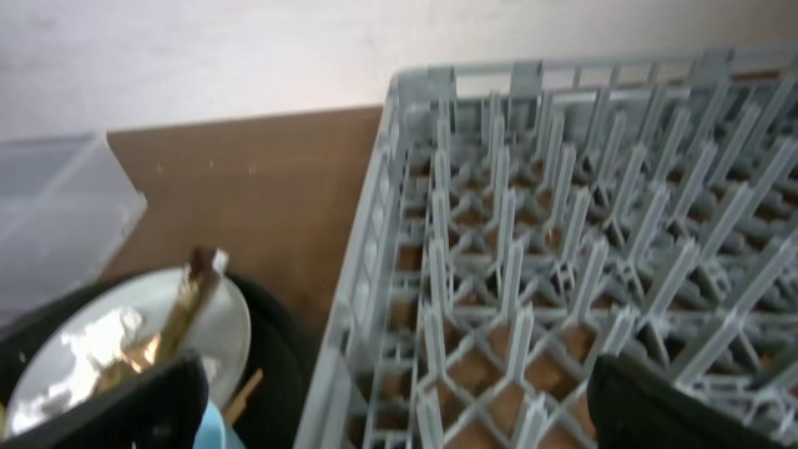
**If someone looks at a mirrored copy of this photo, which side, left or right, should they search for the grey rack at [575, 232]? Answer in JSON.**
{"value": "left"}

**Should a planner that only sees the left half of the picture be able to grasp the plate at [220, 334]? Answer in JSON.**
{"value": "yes"}

